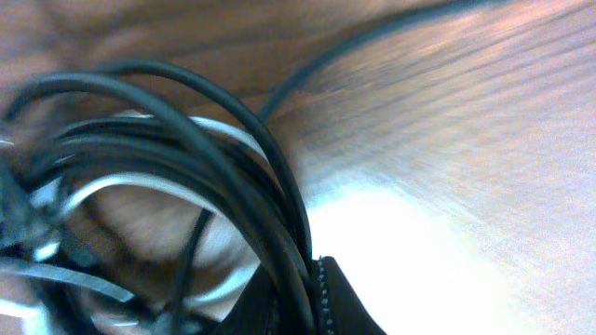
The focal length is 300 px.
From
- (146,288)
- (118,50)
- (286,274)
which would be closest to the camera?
(286,274)

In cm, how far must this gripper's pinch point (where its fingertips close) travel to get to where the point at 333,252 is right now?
3.4

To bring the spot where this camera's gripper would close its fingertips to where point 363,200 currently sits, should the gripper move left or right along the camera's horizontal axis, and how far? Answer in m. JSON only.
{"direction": "right", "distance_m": 0.026}

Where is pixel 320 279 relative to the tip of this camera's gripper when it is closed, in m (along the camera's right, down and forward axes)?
(0.006, -0.006, -0.021)

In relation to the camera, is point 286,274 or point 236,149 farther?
point 236,149

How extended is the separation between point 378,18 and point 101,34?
0.310 ft

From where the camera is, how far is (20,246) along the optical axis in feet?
0.37

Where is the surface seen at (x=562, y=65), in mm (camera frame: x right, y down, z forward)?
(101, -39, 115)

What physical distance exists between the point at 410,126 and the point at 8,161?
14.8 cm

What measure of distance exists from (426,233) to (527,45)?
0.08 meters

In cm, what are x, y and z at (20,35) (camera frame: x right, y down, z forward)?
(-9.1, -4.3, 9.8)

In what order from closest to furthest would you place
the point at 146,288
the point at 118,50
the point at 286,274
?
the point at 286,274 → the point at 118,50 → the point at 146,288

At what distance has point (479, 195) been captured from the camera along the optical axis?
125 millimetres

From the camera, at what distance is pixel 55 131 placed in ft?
0.35

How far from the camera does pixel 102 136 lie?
0.10 m

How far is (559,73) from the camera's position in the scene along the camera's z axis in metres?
0.12

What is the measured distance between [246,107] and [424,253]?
9.6 cm

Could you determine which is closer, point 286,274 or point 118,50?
point 286,274

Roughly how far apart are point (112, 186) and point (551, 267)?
0.630 ft

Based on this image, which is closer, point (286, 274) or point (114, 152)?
point (286, 274)

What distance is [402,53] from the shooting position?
109mm

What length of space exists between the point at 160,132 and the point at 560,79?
150mm

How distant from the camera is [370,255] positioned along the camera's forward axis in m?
0.13

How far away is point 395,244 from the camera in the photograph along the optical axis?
0.419 feet

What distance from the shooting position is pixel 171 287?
0.13 metres

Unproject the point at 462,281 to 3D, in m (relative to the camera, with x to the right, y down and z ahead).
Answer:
(0.073, 0.051, 0.135)

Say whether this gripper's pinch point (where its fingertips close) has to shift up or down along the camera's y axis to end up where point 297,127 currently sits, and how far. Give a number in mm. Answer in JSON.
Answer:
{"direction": "up", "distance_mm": 49}
